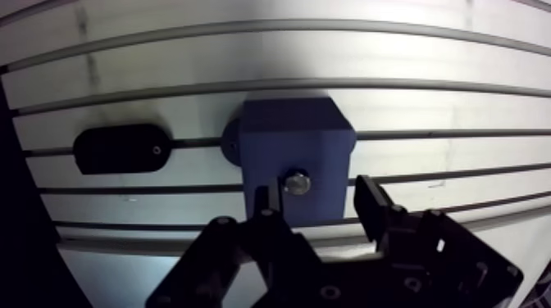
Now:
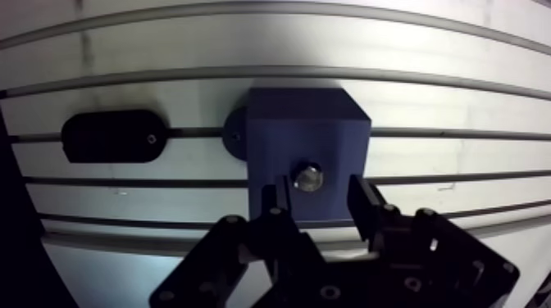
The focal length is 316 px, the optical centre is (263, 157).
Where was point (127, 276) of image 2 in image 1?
[139, 277]
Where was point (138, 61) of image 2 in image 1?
[141, 80]
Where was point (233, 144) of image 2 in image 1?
[230, 152]
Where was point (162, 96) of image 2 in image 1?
[165, 111]
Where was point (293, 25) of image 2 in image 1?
[285, 41]
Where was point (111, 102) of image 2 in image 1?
[117, 118]
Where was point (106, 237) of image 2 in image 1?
[117, 241]
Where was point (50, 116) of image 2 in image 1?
[61, 132]
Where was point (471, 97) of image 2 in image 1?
[457, 98]
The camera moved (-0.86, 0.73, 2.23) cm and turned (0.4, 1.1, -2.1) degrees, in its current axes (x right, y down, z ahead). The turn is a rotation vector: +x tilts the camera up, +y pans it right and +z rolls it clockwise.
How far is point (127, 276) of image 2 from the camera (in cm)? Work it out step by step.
Same point in image 1: (139, 277)
Lens distortion: too large to triangulate
Estimated depth ≈ 32.4 cm
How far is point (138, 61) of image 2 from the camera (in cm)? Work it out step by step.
Same point in image 1: (141, 80)
Lens distortion: too large to triangulate
Estimated depth ≈ 22.6 cm
